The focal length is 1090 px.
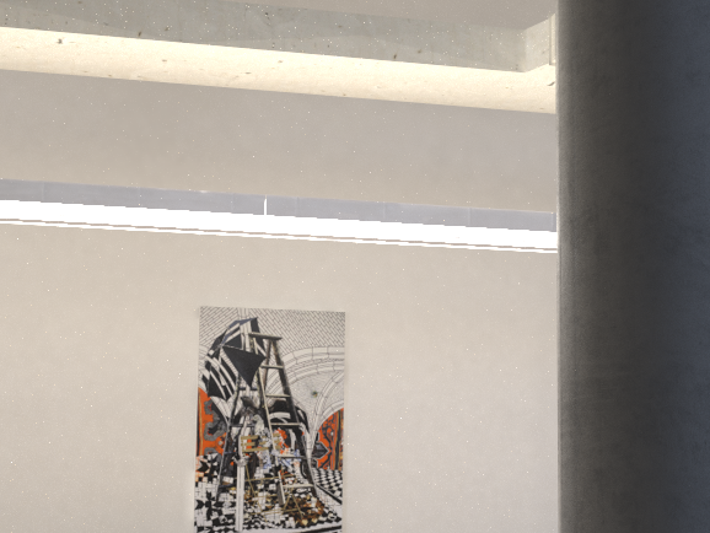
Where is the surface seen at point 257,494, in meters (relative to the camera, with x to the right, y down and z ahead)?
(-0.48, 1.11, 5.25)

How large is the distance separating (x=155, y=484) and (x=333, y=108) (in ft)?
6.94

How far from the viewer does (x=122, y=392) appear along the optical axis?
206 inches

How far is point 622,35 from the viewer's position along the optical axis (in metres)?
1.18

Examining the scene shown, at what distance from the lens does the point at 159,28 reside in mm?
4008

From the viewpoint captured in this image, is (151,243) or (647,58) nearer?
(647,58)

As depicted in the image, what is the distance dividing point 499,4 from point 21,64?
278 centimetres

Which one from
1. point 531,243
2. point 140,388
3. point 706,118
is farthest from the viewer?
point 140,388

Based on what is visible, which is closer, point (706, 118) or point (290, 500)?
point (706, 118)

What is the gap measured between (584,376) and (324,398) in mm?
4269

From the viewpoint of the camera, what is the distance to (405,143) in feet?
18.9

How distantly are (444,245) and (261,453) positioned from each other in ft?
5.84

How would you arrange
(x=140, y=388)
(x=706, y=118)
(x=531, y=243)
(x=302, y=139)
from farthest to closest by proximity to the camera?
(x=302, y=139) → (x=140, y=388) → (x=531, y=243) → (x=706, y=118)

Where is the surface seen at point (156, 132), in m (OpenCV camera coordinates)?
(-0.99, -0.67, 5.49)

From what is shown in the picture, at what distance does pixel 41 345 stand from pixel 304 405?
51.3 inches

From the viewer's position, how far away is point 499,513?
555 cm

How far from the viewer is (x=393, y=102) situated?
5785 millimetres

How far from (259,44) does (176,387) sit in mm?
1937

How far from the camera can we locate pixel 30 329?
520 centimetres

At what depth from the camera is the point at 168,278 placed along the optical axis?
5383 millimetres

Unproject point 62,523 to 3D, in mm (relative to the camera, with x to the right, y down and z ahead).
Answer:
(-1391, 1220, 5084)

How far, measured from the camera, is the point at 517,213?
4.03 meters

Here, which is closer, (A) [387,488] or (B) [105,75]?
(B) [105,75]
